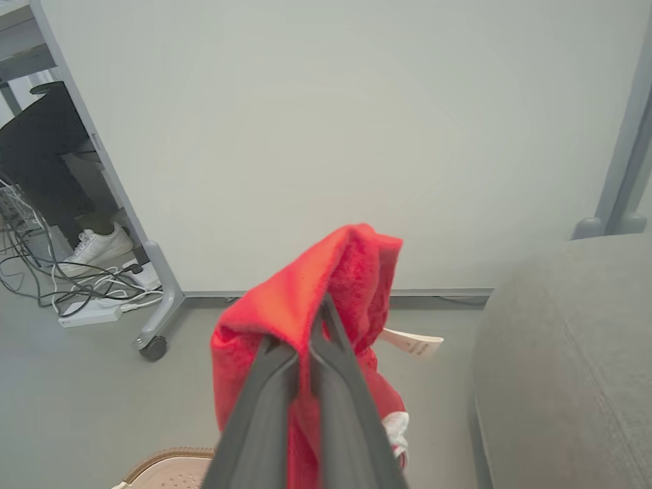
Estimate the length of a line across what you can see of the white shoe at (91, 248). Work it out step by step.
Actual size ~ 13.9 cm
Endpoints: (82, 233), (101, 263)
Size in the image = sqrt((101 - 82)**2 + (263 - 233)**2) = 36 px
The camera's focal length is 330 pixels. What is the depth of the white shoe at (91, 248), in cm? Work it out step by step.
Distance = focal length * actual size / size in the image = 330 * 13.9 / 36 = 127.4 cm
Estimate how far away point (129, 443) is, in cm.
66.5
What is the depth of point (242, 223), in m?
0.769
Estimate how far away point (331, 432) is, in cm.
6.0
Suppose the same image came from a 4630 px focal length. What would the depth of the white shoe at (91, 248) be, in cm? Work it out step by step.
Distance = focal length * actual size / size in the image = 4630 * 13.9 / 36 = 1787.7 cm
